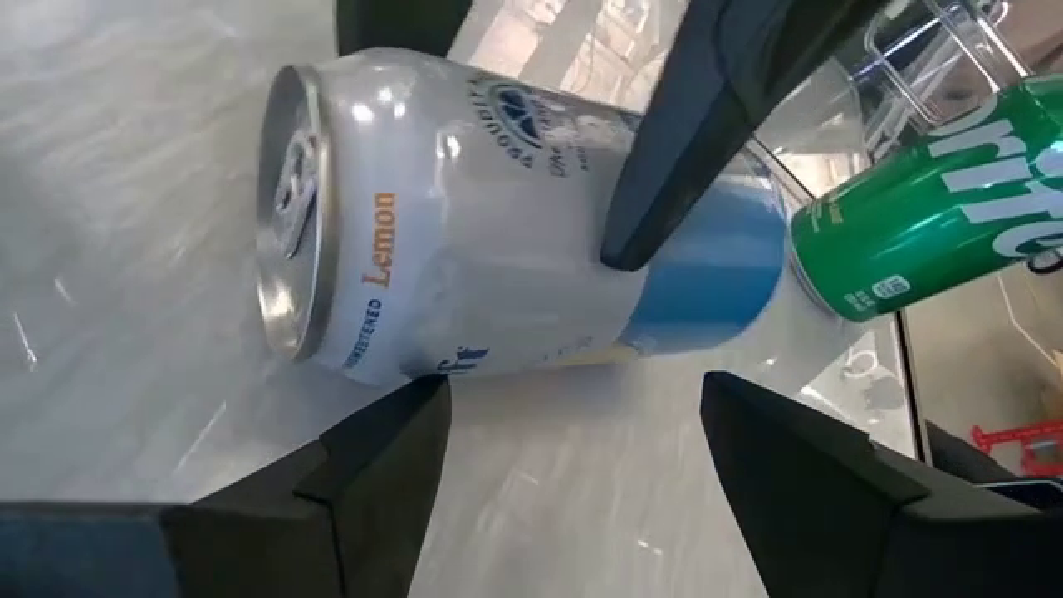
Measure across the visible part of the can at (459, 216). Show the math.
Real size ≈ 12.2 cm
Opposite edges: (258, 216), (783, 216)
Size in the image = 783 - 258 = 525 px
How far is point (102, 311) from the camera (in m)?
0.108
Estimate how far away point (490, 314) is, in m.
0.098
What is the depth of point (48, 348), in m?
0.101
